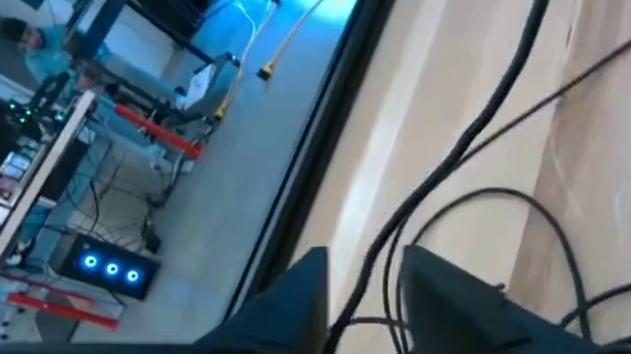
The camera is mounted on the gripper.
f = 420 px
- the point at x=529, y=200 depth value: 0.17 m
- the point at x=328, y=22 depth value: 2.45 m
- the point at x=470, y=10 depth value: 0.26 m
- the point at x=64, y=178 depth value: 2.66 m
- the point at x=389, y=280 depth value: 0.20 m
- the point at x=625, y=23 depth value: 0.18 m
